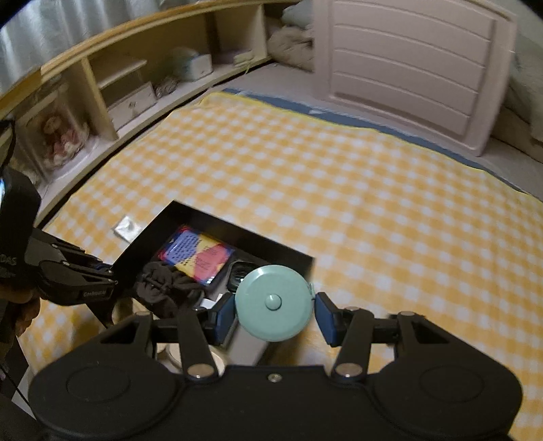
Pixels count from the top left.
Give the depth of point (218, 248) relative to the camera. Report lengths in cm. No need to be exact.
32

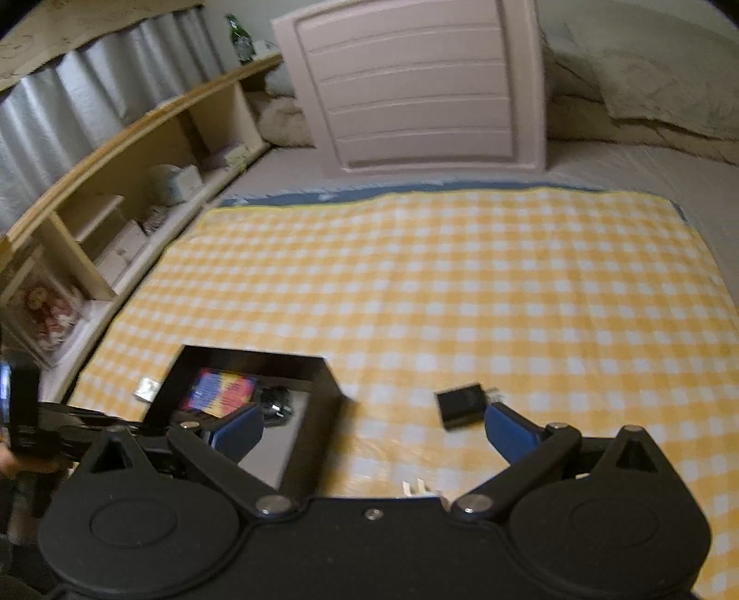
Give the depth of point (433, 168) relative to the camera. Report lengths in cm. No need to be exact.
70

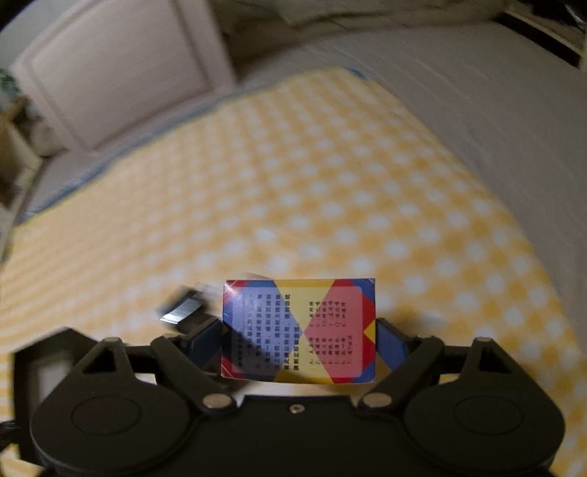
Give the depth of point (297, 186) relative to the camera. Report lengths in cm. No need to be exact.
34

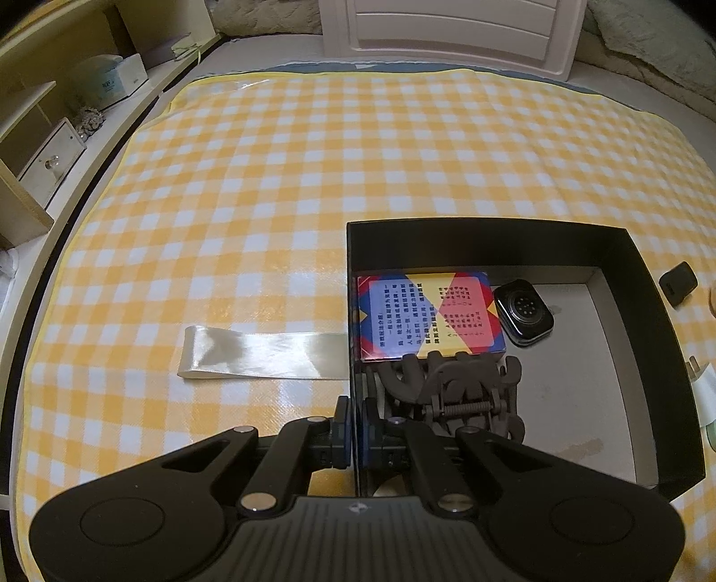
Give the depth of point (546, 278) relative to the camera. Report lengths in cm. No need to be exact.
22

